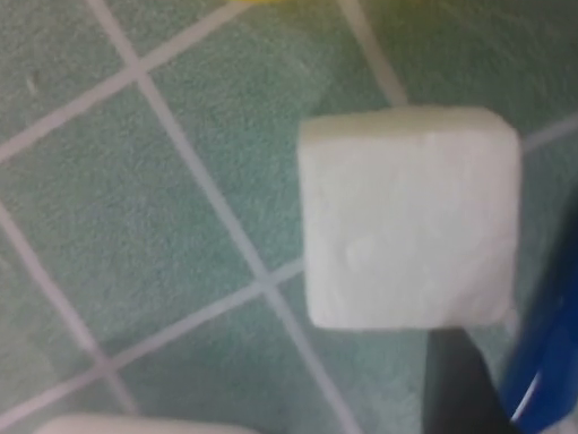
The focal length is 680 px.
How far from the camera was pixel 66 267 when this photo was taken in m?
0.16

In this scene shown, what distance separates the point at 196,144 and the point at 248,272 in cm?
3.2

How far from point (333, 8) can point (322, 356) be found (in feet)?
0.27

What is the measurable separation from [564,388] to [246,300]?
7.8 centimetres

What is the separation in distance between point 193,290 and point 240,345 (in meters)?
0.02

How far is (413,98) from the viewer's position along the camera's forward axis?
156 mm

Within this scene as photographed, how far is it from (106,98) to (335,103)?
5.0cm

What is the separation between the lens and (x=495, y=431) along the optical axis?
7.9 centimetres

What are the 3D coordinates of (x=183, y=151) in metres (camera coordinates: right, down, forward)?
(-0.024, -0.015, 0.155)

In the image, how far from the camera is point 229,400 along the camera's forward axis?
16.7 cm

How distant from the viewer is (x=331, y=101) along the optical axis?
0.508 feet

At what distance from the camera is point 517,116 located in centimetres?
15.9

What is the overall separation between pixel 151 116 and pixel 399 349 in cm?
8.1

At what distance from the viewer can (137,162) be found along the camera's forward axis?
15.5 cm

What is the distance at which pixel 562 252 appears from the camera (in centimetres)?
16.4

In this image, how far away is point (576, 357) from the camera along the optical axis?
15.7 centimetres

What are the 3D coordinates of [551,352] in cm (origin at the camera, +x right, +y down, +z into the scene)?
(6.1, 3.2, 15.8)

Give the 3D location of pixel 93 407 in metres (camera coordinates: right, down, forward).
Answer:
(-0.047, 0.046, 0.164)
